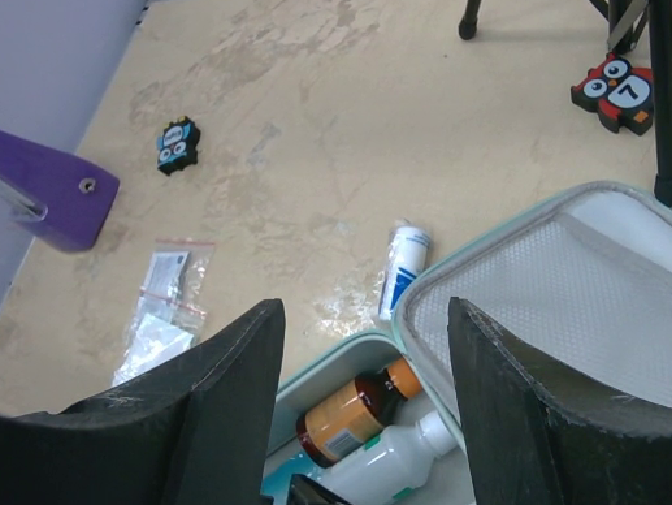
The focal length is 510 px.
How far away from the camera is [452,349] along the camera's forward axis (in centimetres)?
13.8

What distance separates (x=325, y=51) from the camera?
60.6 cm

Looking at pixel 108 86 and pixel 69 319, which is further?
pixel 108 86

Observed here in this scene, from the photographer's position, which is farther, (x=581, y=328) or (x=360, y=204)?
(x=360, y=204)

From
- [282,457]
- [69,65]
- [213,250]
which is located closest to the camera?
[282,457]

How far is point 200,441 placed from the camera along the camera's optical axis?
0.257ft

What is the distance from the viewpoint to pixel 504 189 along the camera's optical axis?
0.434m

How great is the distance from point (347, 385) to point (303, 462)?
7.8 cm

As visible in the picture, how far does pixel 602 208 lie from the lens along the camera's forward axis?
361 millimetres

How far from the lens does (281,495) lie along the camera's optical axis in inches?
15.90

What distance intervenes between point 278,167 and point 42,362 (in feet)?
1.215

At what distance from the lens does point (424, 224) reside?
1.504ft

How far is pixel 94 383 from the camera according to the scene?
57.6 cm

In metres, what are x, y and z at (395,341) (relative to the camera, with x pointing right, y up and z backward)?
(0.039, -0.058, -0.332)

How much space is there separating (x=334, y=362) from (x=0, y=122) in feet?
2.136

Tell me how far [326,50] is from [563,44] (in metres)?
0.270

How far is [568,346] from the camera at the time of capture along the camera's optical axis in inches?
12.12

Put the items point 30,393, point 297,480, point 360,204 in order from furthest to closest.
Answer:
point 30,393
point 360,204
point 297,480

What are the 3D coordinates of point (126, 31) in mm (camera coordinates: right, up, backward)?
(-354, 374, -880)

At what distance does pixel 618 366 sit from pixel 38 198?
61.5cm

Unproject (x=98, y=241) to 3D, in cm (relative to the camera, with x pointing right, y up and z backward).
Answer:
(-30.2, 1.4, -66.7)

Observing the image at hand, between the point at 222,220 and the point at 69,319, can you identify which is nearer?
the point at 222,220

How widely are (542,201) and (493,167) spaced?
81 millimetres
